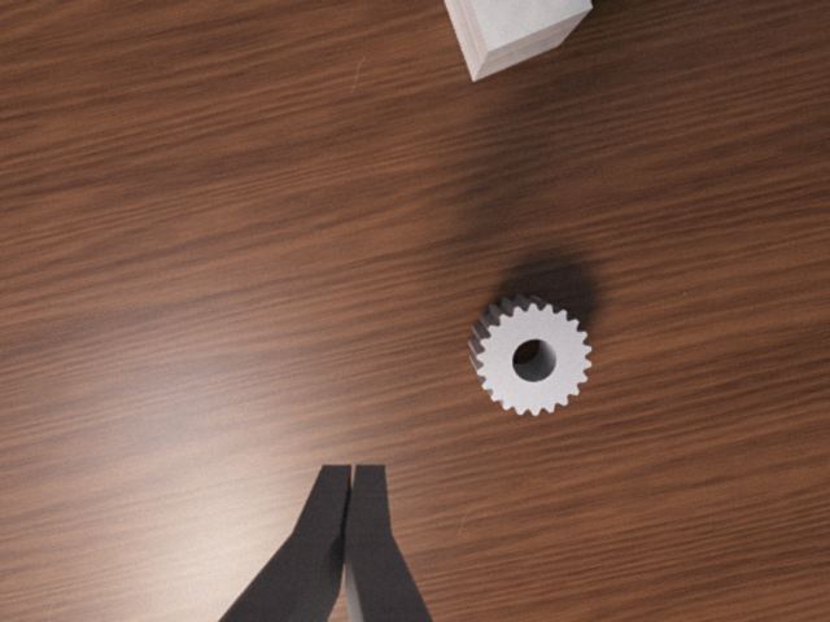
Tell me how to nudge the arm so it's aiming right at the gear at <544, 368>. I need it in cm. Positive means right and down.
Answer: (6.2, -1.6)
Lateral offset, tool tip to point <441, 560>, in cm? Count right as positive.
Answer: 2.8
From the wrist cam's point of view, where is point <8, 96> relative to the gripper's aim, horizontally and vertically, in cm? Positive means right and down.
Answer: (-11.7, -10.7)
